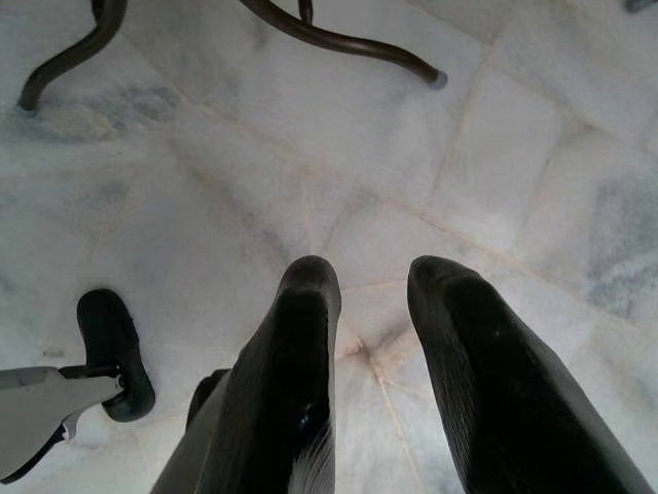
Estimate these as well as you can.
Q1. Next, the distance between the surface at [535, 316] and the surface at [109, 168]. Give it in m. Tell me briefly.
A1. It's about 0.694 meters.

Q2. The surface at [315, 84] is how far from the camera? Give it in m. Tell me briefly.
A2. The camera is 0.651 meters from the surface at [315, 84].

Q3. Need depth of the surface at [109, 168] from the camera. Give it in m. Tell me briefly.
A3. Looks like 0.636 meters.

Q4. How far is the surface at [258, 131] away from the surface at [585, 66]? Give it in m. Tell me briefly.
A4. About 0.536 meters.

Q5. If you stretched a string from the surface at [359, 214] straight to the surface at [315, 84], how long would it be? Give it in m. Tell me briefly.
A5. My estimate is 0.216 meters.

Q6. Distance of the surface at [258, 131] from the lens? Give it in m. Tell me briefly.
A6. I'd say 0.644 meters.

Q7. Is the gap between the camera and the surface at [145, 281] smaller than 1 meter? (Y/N)
A7. Y

